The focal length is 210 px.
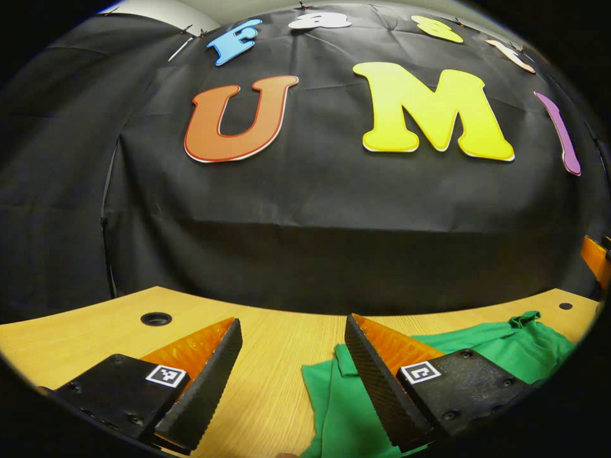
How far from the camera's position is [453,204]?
0.321 metres

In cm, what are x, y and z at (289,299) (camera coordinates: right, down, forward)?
(-3.2, 16.1, 38.5)

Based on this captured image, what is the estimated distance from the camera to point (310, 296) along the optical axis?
382mm

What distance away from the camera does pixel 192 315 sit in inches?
11.45

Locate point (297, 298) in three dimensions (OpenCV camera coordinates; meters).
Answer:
(-0.015, 0.157, 0.384)

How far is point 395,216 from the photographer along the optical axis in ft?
1.130

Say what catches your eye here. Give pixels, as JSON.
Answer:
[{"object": "green shirt", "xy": [488, 340]}, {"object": "wooden table", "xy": [86, 331]}]

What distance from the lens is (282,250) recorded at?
384 millimetres

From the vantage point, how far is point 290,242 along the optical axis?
0.380 metres

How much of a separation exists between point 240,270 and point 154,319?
210 mm

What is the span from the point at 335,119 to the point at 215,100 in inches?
12.57

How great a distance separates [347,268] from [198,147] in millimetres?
439

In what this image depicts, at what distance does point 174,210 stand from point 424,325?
0.581 metres

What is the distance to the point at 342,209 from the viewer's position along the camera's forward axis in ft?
1.189

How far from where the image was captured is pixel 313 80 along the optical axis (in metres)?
0.382
